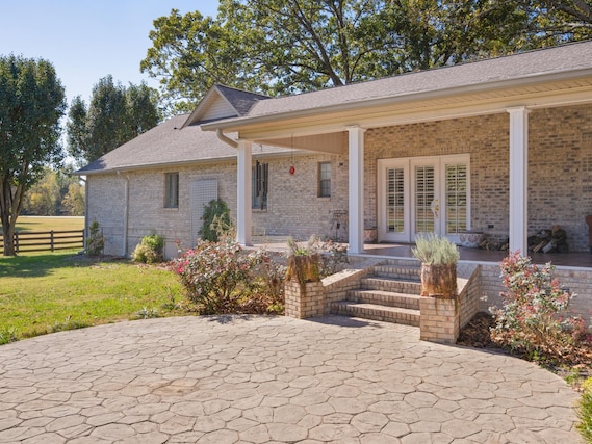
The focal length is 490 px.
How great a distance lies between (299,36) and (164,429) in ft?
75.5

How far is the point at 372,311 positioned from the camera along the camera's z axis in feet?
24.3

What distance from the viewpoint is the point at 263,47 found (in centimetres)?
2398

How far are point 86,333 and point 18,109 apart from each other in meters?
16.2

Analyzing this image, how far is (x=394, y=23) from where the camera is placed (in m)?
20.4

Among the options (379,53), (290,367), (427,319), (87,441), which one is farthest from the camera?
(379,53)

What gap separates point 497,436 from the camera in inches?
143

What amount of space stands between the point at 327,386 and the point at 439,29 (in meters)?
17.6

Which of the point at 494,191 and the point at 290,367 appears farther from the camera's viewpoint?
the point at 494,191

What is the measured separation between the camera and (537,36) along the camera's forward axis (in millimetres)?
17176

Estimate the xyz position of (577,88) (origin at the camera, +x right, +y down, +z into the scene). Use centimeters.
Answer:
(414, -195, 708)

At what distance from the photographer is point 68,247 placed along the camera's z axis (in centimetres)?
2538

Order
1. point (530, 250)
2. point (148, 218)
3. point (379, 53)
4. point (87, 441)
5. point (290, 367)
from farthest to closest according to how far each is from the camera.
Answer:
point (379, 53)
point (148, 218)
point (530, 250)
point (290, 367)
point (87, 441)

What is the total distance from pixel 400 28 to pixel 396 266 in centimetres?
1504

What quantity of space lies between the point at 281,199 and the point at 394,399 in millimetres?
10900

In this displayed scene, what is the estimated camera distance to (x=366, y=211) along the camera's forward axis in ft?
42.4

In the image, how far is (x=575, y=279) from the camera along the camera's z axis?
700 centimetres

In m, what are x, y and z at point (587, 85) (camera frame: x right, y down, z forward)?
(4.20, -1.96, 6.94)

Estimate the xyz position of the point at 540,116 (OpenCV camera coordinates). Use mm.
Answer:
(5175, -2223, 10222)

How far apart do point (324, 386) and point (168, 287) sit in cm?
650

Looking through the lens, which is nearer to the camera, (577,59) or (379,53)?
(577,59)

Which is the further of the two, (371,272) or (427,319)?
(371,272)

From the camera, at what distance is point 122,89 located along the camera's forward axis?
3121 centimetres
